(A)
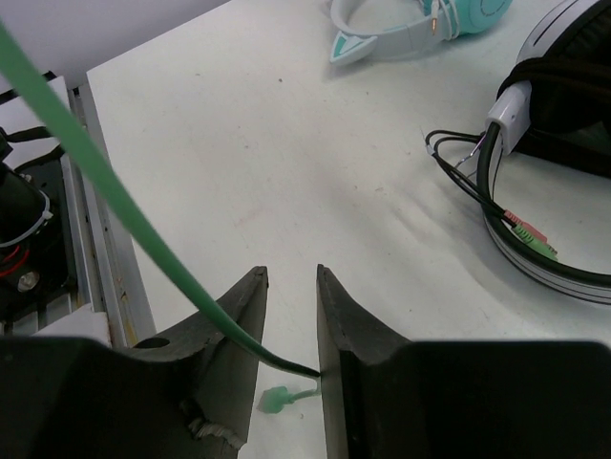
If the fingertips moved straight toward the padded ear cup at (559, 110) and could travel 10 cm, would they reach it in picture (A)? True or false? False
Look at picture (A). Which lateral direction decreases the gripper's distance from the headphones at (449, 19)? Right
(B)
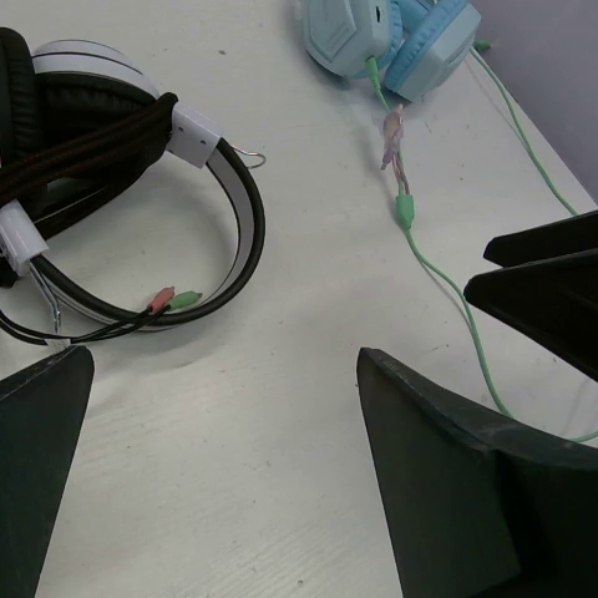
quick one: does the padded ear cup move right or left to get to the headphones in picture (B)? Right
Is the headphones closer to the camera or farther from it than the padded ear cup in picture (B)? Farther
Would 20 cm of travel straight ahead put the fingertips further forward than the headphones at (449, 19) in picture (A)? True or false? False
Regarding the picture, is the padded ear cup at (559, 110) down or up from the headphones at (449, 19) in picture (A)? Down
